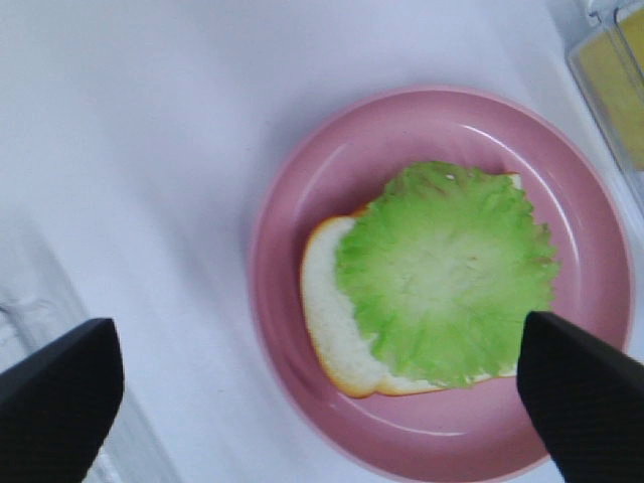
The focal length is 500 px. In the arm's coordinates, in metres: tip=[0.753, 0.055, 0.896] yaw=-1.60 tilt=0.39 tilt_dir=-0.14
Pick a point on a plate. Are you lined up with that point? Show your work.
Plate: at (455, 435)
Spot straight below the gripper: (301, 285)
Gap right in the picture ≈ 0.089 m
Gap up in the picture ≈ -0.085 m
Picture right, in the arm's axes = (cos(yaw), sin(yaw)) = (cos(-1.60), sin(-1.60)) = (-0.029, -1.000)
Picture up, in the arm's axes = (-sin(yaw), cos(yaw)) = (1.000, -0.029)
Move = gap right × picture right + gap up × picture up = 0.089 × (-0.029, -1.000) + (-0.085) × (1.000, -0.029) = (-0.088, -0.087) m
New position = tip + move = (0.753, 0.055) + (-0.088, -0.087) = (0.665, -0.032) m
Length of the move = √((-0.088)² + (-0.087)²) = 0.124 m
Lined up (within 0.02 m)? 0.124 ≥ 0.02, so no
